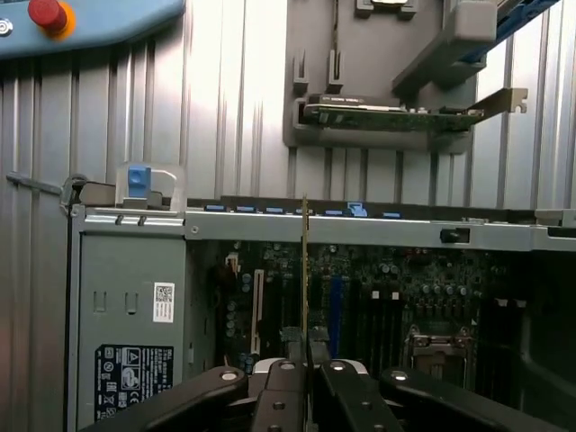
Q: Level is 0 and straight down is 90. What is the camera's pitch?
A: About 87°
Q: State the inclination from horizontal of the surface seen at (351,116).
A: About 85°
